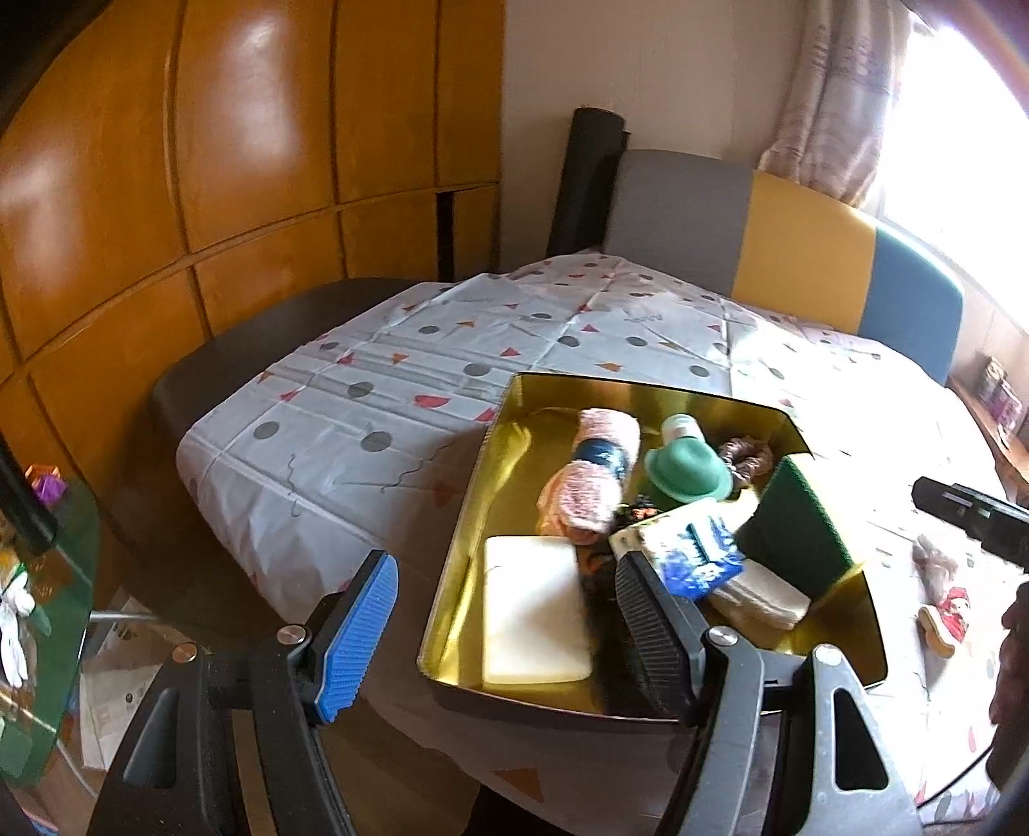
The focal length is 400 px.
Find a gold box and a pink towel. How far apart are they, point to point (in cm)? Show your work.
Gold box: at (527, 445), depth ~ 35.6 cm
Pink towel: at (577, 503), depth ~ 25.6 cm
Gap across the image ~ 4.8 cm
Depth gap = 35.6 - 25.6 = 10.0 cm
Total distance = sqrt(gap across the image**2 + depth gap**2) = sqrt(4.8**2 + 10.0**2) = 11.1 cm
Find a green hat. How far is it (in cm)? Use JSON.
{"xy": [687, 471], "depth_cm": 27.7}
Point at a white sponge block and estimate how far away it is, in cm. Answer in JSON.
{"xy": [534, 611], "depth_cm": 21.2}
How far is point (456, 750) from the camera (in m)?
0.178
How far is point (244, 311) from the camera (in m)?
0.652
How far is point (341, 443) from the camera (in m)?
0.353
